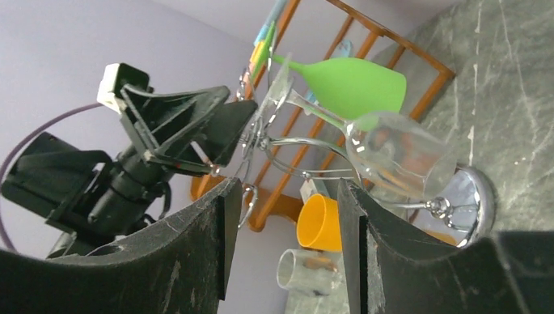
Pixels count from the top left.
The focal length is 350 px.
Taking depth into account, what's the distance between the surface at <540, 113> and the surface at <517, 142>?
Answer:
~0.045 metres
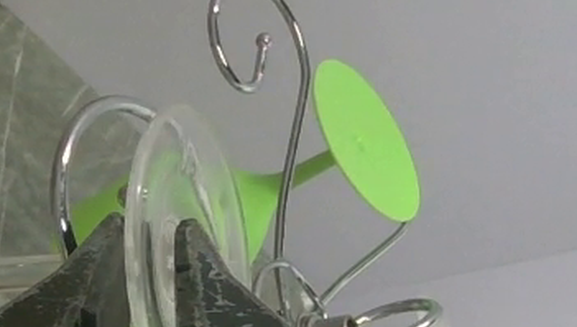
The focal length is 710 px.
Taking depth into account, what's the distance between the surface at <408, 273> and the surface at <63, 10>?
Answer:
~0.594 metres
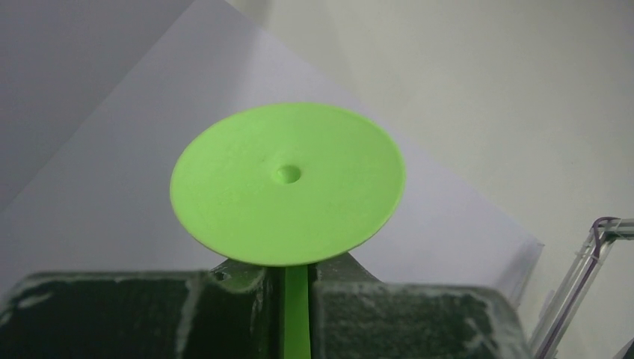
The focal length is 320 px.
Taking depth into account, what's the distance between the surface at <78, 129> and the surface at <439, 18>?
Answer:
~0.929 metres
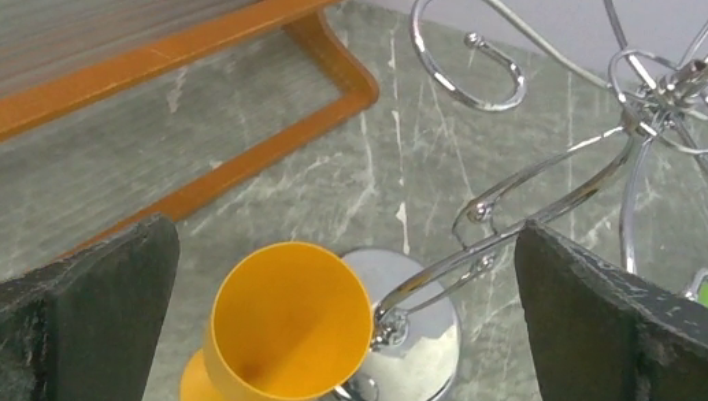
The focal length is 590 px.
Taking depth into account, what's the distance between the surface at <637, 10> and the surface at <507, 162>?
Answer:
~0.279 metres
